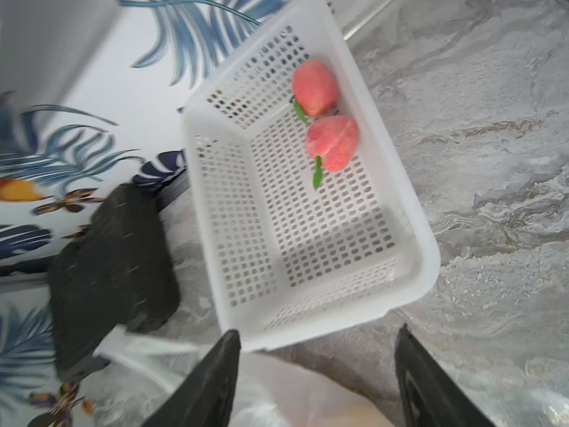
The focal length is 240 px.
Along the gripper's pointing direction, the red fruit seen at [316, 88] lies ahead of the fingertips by 11.9 inches.
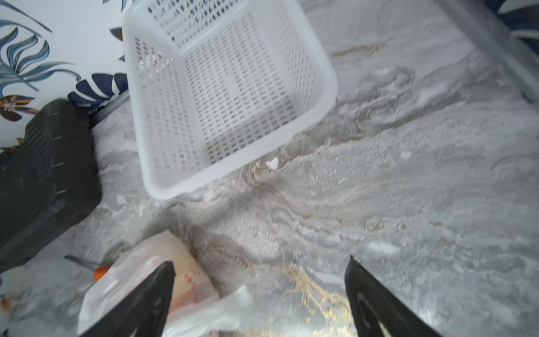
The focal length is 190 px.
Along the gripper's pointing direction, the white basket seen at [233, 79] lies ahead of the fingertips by 12.8 inches.
